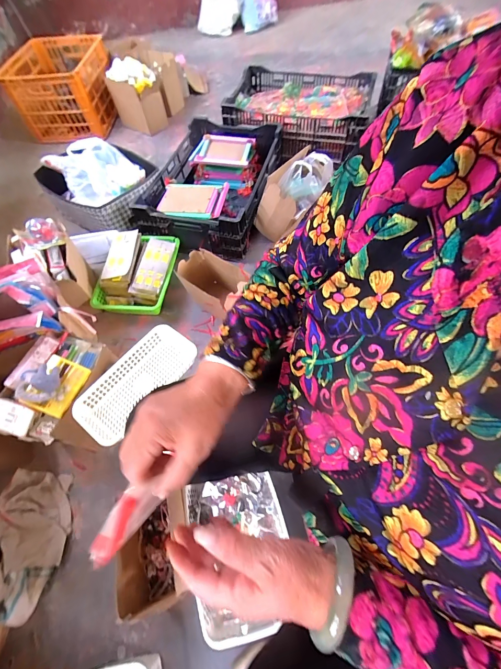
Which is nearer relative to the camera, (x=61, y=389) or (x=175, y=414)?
(x=175, y=414)

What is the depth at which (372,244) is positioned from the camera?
20.1 centimetres

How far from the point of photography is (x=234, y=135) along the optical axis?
1274 millimetres

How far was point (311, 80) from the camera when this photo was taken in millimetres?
1367

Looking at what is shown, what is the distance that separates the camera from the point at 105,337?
928 millimetres

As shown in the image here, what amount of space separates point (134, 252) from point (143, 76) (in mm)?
1147

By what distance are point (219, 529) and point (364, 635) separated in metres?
0.124

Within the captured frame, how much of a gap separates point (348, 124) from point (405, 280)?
1271mm

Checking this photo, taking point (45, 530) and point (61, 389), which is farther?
point (45, 530)

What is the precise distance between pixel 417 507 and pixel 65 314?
87.1cm

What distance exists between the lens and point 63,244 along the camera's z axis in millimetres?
898

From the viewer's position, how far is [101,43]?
5.591 ft

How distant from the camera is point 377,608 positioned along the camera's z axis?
0.706 ft

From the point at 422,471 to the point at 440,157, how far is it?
0.641 feet

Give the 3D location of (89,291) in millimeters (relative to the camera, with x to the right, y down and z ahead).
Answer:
(-532, -141, 967)

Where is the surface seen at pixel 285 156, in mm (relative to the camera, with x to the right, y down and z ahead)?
(157, -804, 1319)

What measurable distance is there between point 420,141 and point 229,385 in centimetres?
23.6

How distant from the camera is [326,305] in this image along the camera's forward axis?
0.246m

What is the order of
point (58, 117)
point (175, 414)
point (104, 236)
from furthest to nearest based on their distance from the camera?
1. point (58, 117)
2. point (104, 236)
3. point (175, 414)

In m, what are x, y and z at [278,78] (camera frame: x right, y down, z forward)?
(0.138, -1.263, 1.441)

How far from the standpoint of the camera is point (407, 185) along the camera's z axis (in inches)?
7.40

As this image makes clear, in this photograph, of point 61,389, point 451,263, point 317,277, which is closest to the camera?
point 451,263

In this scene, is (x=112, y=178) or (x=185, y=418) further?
(x=112, y=178)
